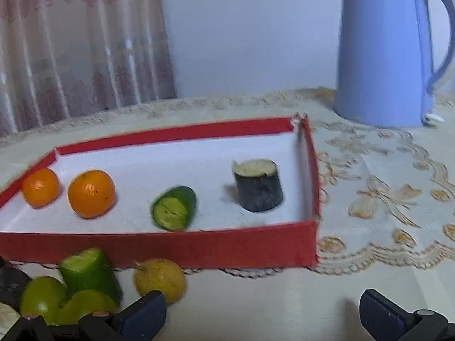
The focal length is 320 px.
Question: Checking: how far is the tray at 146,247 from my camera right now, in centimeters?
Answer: Looks like 18.5 cm.

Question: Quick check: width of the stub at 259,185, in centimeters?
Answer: The stub at 259,185: about 3.3 cm.

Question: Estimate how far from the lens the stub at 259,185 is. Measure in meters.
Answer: Approximately 0.231 m.

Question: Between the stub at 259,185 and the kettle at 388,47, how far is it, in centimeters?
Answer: roughly 29.1 cm

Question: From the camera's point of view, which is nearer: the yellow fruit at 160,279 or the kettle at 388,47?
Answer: The yellow fruit, by the look of it.

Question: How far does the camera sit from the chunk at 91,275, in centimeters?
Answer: I'd estimate 16.1 cm.

